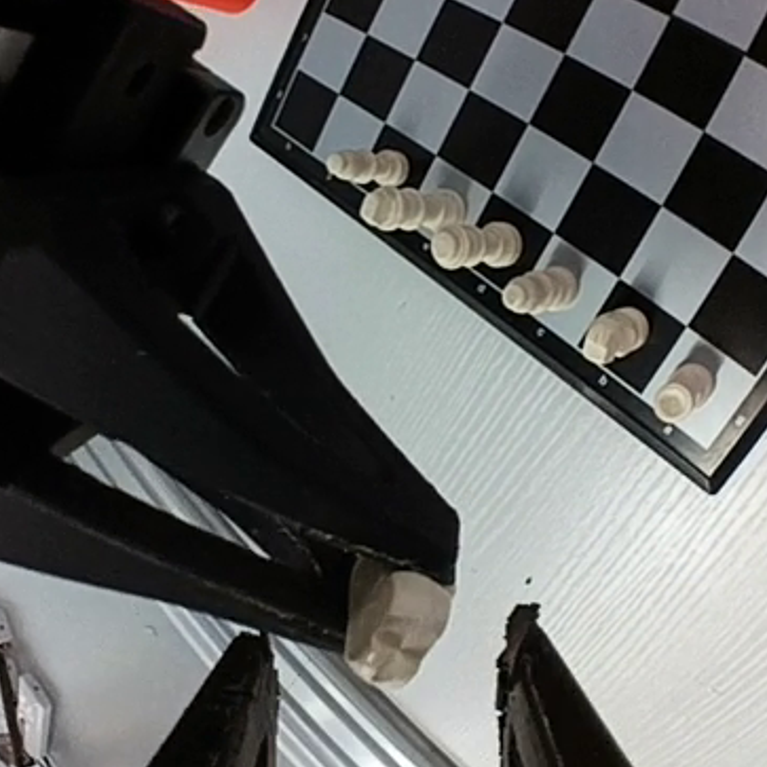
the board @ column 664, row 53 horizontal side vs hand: right
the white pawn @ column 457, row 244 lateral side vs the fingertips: right
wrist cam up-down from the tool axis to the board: up by 6 centimeters
